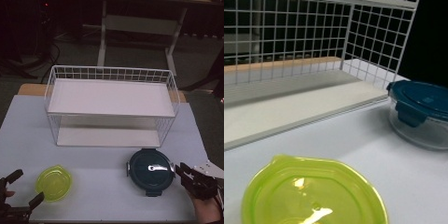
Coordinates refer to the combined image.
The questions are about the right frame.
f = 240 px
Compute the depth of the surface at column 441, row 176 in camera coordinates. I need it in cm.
33
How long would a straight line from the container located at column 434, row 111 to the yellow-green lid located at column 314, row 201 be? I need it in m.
0.24
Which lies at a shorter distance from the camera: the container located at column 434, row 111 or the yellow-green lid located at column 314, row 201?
yellow-green lid
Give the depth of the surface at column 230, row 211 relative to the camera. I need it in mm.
217
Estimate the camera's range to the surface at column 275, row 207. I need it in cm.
17
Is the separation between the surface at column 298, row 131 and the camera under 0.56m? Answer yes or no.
yes
